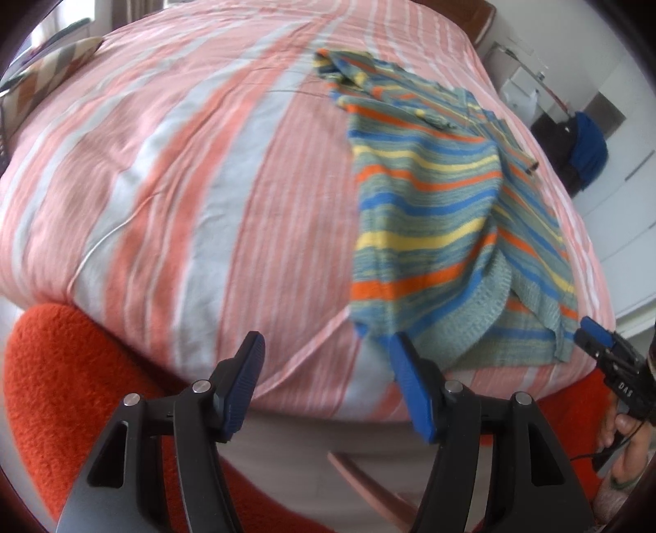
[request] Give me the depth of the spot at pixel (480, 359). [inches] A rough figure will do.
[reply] Close to 6 inches.
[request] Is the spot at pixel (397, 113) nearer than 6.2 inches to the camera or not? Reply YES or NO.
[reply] NO
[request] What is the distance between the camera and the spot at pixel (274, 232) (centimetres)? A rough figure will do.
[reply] 14 centimetres, roughly.
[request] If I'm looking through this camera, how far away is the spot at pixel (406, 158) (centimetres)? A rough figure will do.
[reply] Its depth is about 18 centimetres.
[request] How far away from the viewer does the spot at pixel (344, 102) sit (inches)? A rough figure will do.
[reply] Somewhere near 8 inches.
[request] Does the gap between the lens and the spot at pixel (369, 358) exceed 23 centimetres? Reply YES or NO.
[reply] NO
